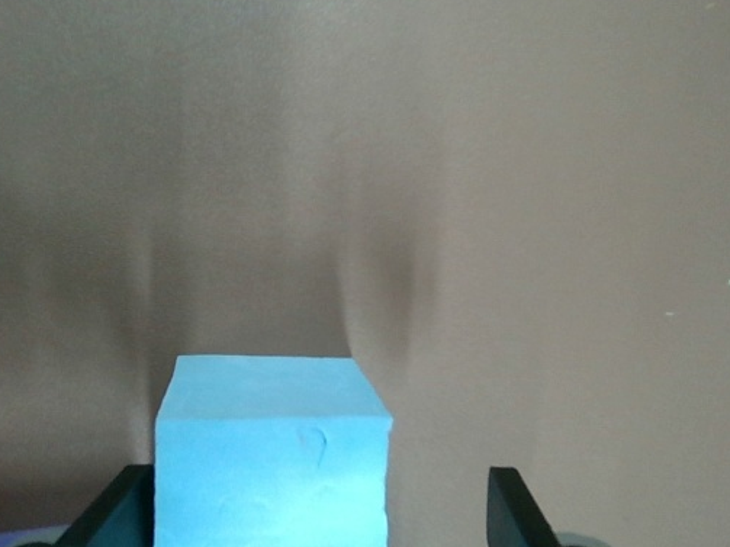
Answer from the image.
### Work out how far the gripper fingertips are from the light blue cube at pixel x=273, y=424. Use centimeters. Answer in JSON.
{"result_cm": 4.3}

